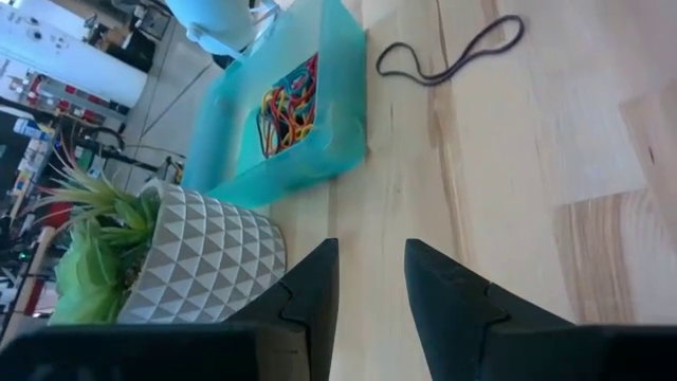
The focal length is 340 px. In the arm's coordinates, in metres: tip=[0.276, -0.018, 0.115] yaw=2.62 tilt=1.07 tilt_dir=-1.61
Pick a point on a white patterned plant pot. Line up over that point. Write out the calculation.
White patterned plant pot: pixel (215, 264)
Where the gripper would land: (500, 313)
Error right in the image ≈ -0.192 m
Error up in the image ≈ 0.055 m
Image right, in the arm's axes = (cos(yaw), sin(yaw)) = (cos(2.62), sin(2.62)) = (-0.867, 0.498)
Image up, in the arm's axes = (-sin(yaw), cos(yaw)) = (-0.498, -0.867)
Move = error right × image right + error up × image up = -0.192 × (-0.867, 0.498) + 0.055 × (-0.498, -0.867) = (0.139, -0.143) m
New position = tip + move = (0.276, -0.018) + (0.139, -0.143) = (0.415, -0.161) m
Length of the move = √(0.139² + (-0.143)²) = 0.199 m
Lined up before moving (within 0.02 m)? 0.199 ≥ 0.02, so no
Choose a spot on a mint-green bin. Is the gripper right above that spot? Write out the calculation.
Mint-green bin: pixel (248, 180)
Where the gripper would land: (500, 313)
Error right in the image ≈ -0.180 m
Error up in the image ≈ 0.135 m
Image right, in the arm's axes = (cos(yaw), sin(yaw)) = (cos(2.62), sin(2.62)) = (-0.867, 0.498)
Image up, in the arm's axes = (-sin(yaw), cos(yaw)) = (-0.498, -0.867)
Move = error right × image right + error up × image up = -0.180 × (-0.867, 0.498) + 0.135 × (-0.498, -0.867) = (0.089, -0.207) m
New position = tip + move = (0.276, -0.018) + (0.089, -0.207) = (0.365, -0.225) m
Length of the move = √(0.089² + (-0.207)²) = 0.225 m
Lined up (within 0.02 m)? 0.225 ≥ 0.02, so no
